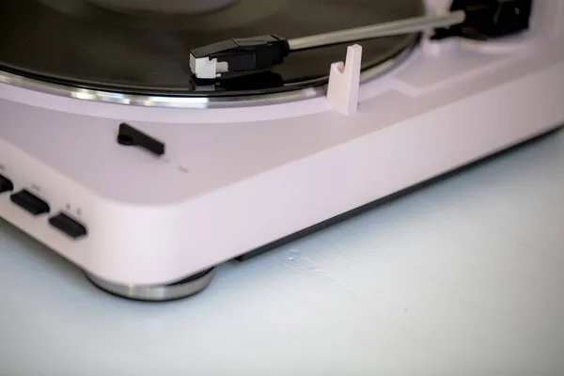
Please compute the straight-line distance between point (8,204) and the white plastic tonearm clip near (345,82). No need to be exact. From point (8,204) to the white plastic tonearm clip near (345,82) it is 159 mm.
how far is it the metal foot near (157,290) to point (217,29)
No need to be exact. As the crow flies, the metal foot near (157,290) to point (217,29) is 159 mm.
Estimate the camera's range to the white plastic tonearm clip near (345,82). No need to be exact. The camera sees the white plastic tonearm clip near (345,82) at a depth of 586 mm.
